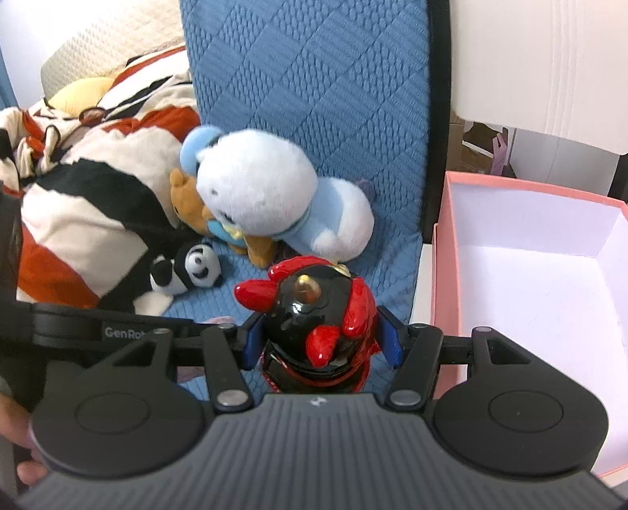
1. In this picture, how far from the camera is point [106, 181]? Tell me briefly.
Point [106, 181] lies at roughly 348 millimeters from the camera.
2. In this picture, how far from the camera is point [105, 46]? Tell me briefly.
Point [105, 46] lies at roughly 790 millimeters from the camera.
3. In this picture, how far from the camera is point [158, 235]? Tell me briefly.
Point [158, 235] lies at roughly 389 millimeters from the camera.
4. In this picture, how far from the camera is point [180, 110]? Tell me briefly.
Point [180, 110] lies at roughly 456 millimeters from the camera.
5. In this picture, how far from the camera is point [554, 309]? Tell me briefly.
Point [554, 309] lies at roughly 267 millimeters from the camera.
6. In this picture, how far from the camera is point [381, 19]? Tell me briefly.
Point [381, 19] lies at roughly 226 millimeters from the camera.
